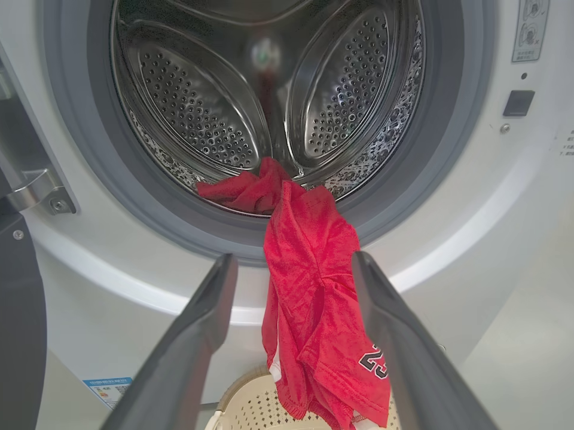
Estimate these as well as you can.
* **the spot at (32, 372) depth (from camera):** 20.5 centimetres
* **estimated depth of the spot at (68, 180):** 23.7 centimetres
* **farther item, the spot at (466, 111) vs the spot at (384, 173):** The spot at (384, 173)
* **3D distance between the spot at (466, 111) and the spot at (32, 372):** 39.1 centimetres
